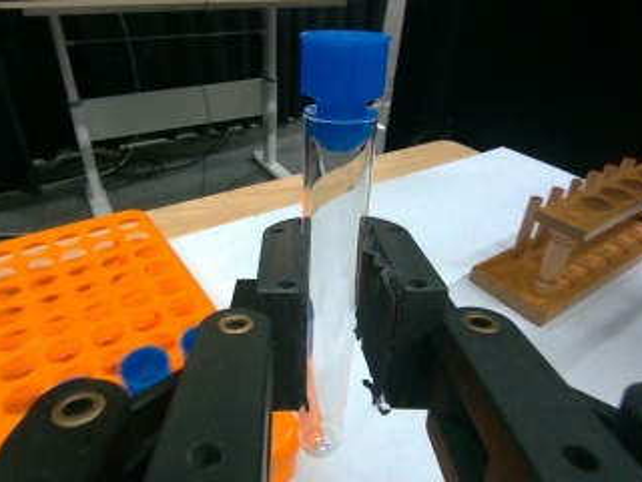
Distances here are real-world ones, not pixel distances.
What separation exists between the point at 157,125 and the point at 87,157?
0.29 metres

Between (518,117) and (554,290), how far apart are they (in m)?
1.04

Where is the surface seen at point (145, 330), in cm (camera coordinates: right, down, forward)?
(-10.1, 5.1, 24.3)

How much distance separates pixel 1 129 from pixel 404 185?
1.41 m

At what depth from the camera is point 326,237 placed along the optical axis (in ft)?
0.26

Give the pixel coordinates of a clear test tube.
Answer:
(336,282)

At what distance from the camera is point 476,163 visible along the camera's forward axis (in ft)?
1.94

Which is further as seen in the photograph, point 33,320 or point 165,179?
point 165,179

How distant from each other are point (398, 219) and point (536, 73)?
3.097 ft

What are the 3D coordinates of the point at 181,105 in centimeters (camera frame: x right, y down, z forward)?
(-54.1, -52.4, 165.3)

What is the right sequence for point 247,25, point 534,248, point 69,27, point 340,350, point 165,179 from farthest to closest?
point 247,25, point 165,179, point 69,27, point 534,248, point 340,350

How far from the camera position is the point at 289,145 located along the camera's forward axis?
7.291ft

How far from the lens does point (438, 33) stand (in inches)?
54.37

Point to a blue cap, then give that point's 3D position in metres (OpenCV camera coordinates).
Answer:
(344,75), at (0.003, -0.025, 0.065)

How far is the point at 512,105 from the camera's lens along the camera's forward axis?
1.25 meters

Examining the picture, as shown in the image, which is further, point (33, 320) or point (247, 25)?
point (247, 25)

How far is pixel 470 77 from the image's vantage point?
1.35m

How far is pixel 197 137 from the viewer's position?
2225 millimetres

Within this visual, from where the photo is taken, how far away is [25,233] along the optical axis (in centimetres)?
144.5
